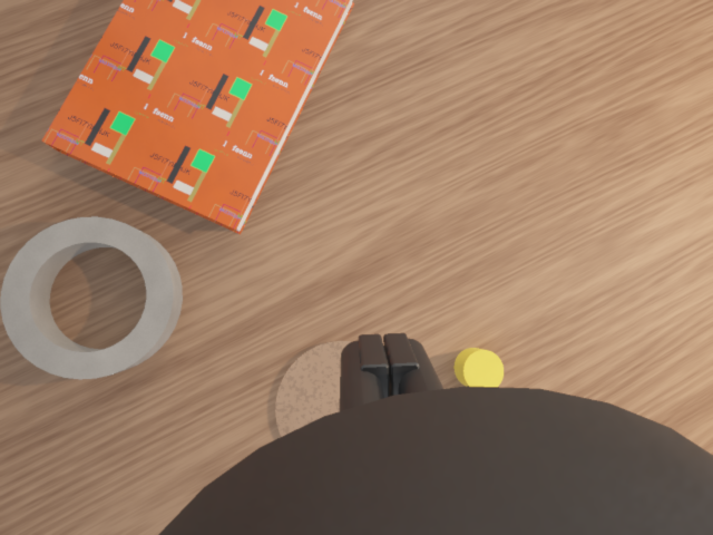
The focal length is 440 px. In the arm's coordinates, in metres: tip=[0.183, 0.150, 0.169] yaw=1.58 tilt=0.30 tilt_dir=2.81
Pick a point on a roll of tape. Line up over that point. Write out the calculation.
Roll of tape: pixel (41, 274)
Where the gripper would land: (336, 329)
Gap right in the picture ≈ -0.207 m
Gap up in the picture ≈ 0.048 m
Picture right, in the arm's axes = (cos(yaw), sin(yaw)) = (cos(1.58), sin(1.58)) = (-0.009, 1.000)
Picture up, in the arm's axes = (-sin(yaw), cos(yaw)) = (-1.000, -0.009)
Move = gap right × picture right + gap up × picture up = -0.207 × (-0.009, 1.000) + 0.048 × (-1.000, -0.009) = (-0.046, -0.207) m
Target = tip + move = (0.183, 0.150) + (-0.046, -0.207) = (0.137, -0.057) m
Length of the move = √((-0.046)² + (-0.207)²) = 0.212 m
Lined up before moving (within 0.02 m)? 0.212 ≥ 0.02, so no
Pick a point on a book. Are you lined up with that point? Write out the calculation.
Book: pixel (197, 97)
Where the gripper would land: (336, 329)
Gap right in the picture ≈ -0.099 m
Gap up in the picture ≈ 0.177 m
Picture right, in the arm's axes = (cos(yaw), sin(yaw)) = (cos(1.58), sin(1.58)) = (-0.009, 1.000)
Picture up, in the arm's axes = (-sin(yaw), cos(yaw)) = (-1.000, -0.009)
Move = gap right × picture right + gap up × picture up = -0.099 × (-0.009, 1.000) + 0.177 × (-1.000, -0.009) = (-0.176, -0.101) m
Target = tip + move = (0.183, 0.150) + (-0.176, -0.101) = (0.007, 0.049) m
Length of the move = √((-0.176)² + (-0.101)²) = 0.203 m
Lined up (within 0.02 m)? 0.203 ≥ 0.02, so no
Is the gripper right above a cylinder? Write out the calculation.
Cylinder: pixel (478, 368)
Where the gripper would land: (336, 329)
Gap right in the picture ≈ 0.106 m
Gap up in the picture ≈ -0.034 m
Picture right, in the arm's axes = (cos(yaw), sin(yaw)) = (cos(1.58), sin(1.58)) = (-0.009, 1.000)
Picture up, in the arm's axes = (-sin(yaw), cos(yaw)) = (-1.000, -0.009)
Move = gap right × picture right + gap up × picture up = 0.106 × (-0.009, 1.000) + (-0.034) × (-1.000, -0.009) = (0.033, 0.106) m
Target = tip + move = (0.183, 0.150) + (0.033, 0.106) = (0.216, 0.256) m
Length of the move = √(0.033² + 0.106²) = 0.111 m
Lined up (within 0.02 m)? 0.111 ≥ 0.02, so no
